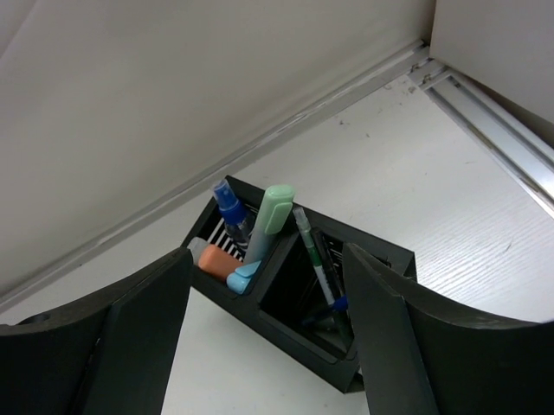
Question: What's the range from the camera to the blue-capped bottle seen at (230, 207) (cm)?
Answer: Roughly 31.0 cm from the viewpoint.

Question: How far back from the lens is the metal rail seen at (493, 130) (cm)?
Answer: The depth is 40.7 cm.

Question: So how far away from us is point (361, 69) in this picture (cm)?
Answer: Its depth is about 51.9 cm.

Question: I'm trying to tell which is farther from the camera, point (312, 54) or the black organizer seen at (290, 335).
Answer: Looks like point (312, 54).

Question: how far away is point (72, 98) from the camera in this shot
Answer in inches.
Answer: 14.8 in.

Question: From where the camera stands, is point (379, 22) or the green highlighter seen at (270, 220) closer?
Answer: The green highlighter seen at (270, 220).

